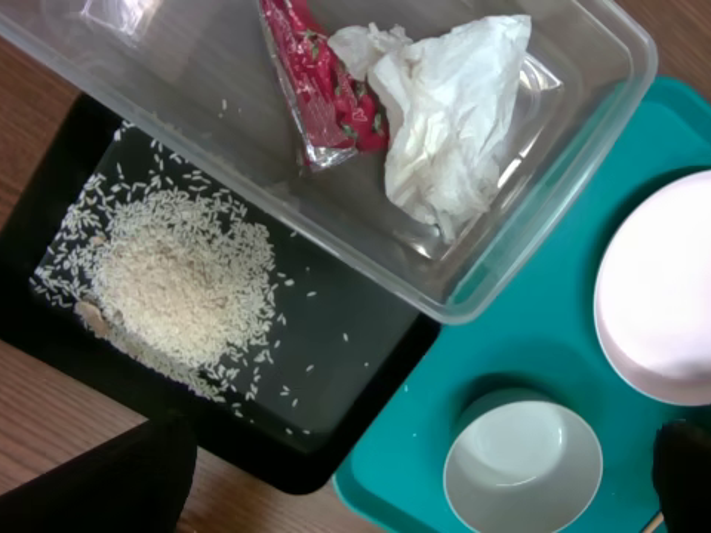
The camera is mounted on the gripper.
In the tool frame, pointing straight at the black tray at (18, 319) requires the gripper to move down.
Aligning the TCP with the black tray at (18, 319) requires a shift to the left.
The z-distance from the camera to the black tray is 0.34 metres.
